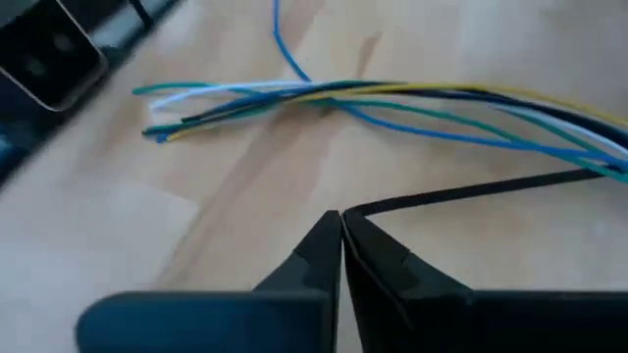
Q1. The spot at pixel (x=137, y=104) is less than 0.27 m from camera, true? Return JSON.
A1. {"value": true}

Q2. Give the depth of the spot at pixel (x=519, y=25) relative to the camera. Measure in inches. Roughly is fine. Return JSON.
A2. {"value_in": 7}

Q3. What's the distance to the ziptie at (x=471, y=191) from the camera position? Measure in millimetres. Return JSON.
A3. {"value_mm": 137}

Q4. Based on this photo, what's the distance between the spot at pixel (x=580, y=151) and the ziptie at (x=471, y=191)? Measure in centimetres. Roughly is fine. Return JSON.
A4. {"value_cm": 6}

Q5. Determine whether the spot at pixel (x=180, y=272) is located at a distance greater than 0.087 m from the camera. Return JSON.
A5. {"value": true}

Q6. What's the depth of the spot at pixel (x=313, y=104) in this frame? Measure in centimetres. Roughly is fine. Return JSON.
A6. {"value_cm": 17}

